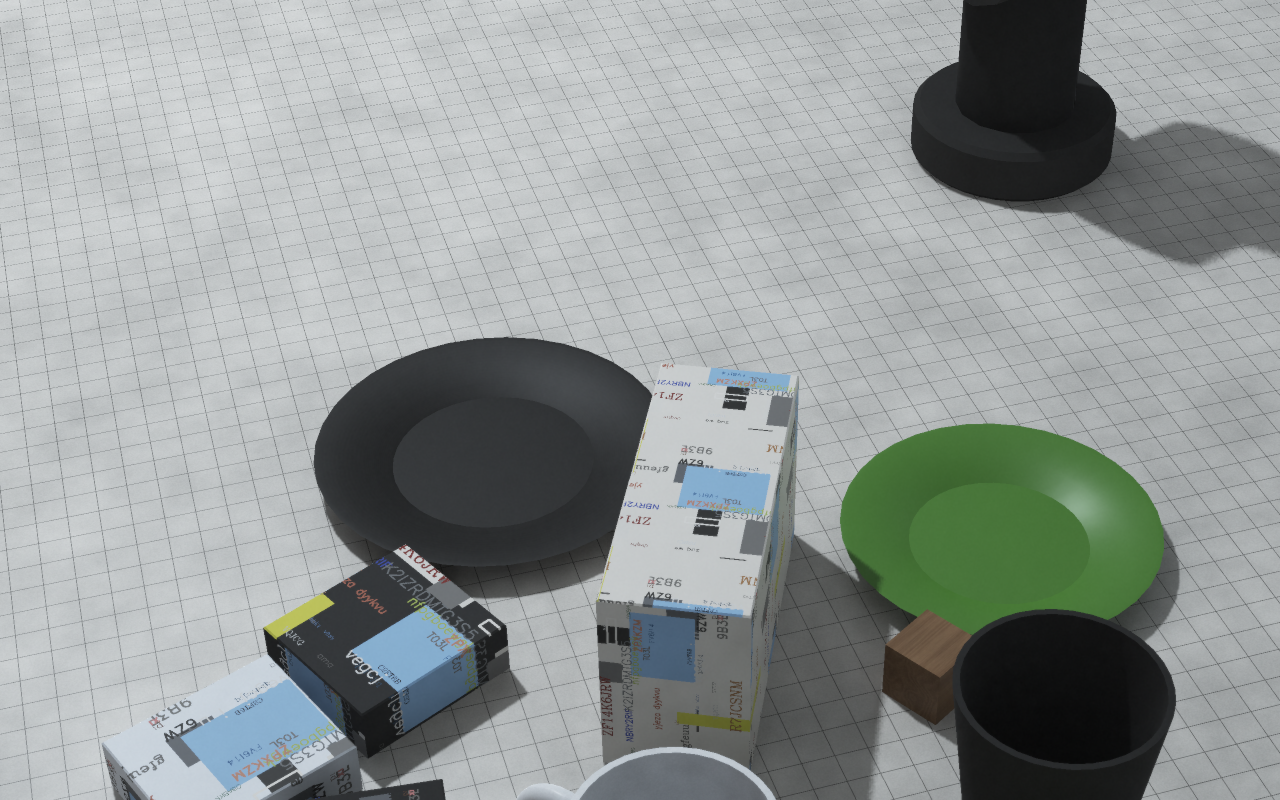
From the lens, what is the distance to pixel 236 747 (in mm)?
981

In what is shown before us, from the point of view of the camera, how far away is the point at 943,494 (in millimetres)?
1141

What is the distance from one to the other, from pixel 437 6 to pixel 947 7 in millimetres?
359

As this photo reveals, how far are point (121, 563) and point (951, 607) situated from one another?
1.366 ft

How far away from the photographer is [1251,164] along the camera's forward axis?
4.542ft

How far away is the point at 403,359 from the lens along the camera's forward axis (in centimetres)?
122.2

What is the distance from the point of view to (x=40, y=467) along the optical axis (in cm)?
117.9

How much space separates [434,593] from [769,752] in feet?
0.581

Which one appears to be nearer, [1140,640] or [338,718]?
[1140,640]

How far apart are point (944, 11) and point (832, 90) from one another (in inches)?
5.28

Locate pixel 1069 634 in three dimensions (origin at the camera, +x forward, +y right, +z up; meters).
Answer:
(0.929, 0.181, -0.099)

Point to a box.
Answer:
(388, 648)

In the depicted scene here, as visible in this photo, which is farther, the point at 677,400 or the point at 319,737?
the point at 677,400

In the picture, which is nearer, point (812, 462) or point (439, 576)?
point (439, 576)

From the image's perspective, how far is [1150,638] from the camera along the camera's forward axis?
1063 mm

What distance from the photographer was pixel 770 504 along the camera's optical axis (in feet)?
3.245

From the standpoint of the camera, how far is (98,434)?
1200 mm

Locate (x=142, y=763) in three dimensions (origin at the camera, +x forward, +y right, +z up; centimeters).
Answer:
(97.5, -21.9, -16.0)
